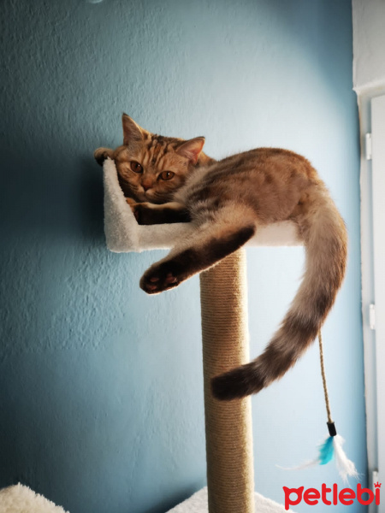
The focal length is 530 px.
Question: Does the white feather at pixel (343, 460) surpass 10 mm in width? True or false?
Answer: True

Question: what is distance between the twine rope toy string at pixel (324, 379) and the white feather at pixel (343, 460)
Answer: Approximately 144 mm

